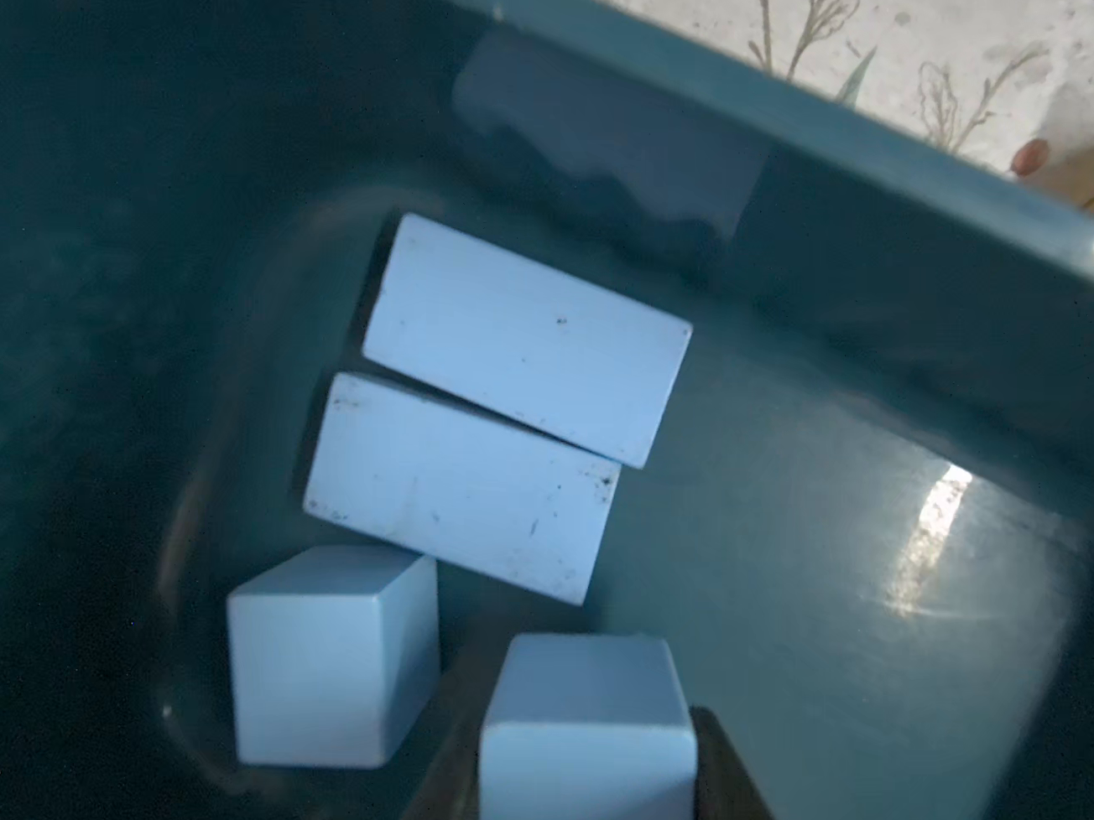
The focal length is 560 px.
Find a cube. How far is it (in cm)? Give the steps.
Position in the image: (587, 747)
Opposite edges: (479, 778), (693, 782)
Size in pixels = √((693 - 479)² + (782 - 778)²) = 214 px
True size ≈ 2.8 cm
Distance from the camera = focal length × true size / size in pixels = 560 × 2.8 / 214 = 7.3 cm
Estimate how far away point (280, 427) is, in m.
0.12
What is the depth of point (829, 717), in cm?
11.9
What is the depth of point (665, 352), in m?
0.10
